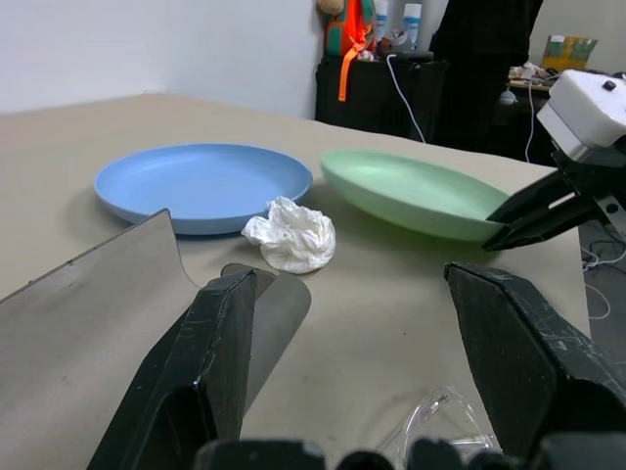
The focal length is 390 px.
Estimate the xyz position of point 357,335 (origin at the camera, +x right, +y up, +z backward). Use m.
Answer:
(0.026, -0.057, -0.225)

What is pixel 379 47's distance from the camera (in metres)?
1.336

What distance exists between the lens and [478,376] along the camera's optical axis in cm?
8.7

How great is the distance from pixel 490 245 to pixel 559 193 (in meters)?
0.060

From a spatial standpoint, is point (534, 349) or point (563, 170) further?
point (563, 170)

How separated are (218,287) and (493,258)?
0.278m

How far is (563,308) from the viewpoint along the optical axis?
255mm

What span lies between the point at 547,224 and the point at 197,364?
0.867ft

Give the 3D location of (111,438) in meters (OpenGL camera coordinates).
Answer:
(-0.030, -0.029, -0.056)

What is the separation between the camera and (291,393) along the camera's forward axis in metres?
0.186

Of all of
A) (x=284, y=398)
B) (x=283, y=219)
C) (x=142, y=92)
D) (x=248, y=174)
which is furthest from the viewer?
(x=142, y=92)

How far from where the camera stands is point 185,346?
65 millimetres

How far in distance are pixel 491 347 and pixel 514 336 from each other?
0.41 inches

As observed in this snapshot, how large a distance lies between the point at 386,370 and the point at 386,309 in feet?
0.168

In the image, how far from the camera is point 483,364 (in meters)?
0.084

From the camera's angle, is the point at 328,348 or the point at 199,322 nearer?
the point at 199,322

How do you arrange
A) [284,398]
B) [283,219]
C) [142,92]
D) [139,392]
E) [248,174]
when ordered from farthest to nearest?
[142,92] → [248,174] → [283,219] → [284,398] → [139,392]

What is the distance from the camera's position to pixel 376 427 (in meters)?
0.174

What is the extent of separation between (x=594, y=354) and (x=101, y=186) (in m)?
0.362

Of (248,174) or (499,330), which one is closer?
(499,330)

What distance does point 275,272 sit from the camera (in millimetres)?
274

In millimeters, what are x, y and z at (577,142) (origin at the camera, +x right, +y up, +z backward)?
(130, 47, -188)

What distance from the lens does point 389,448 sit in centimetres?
16.5
